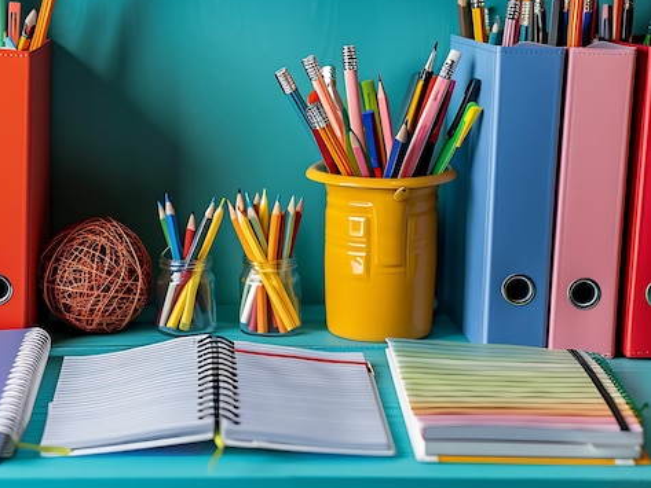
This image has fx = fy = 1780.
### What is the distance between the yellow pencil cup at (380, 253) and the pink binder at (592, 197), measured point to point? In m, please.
0.23 meters

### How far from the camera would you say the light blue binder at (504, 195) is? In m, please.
1.83 meters

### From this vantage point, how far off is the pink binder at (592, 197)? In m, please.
1.82 meters

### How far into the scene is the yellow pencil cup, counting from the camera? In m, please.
1.86 meters

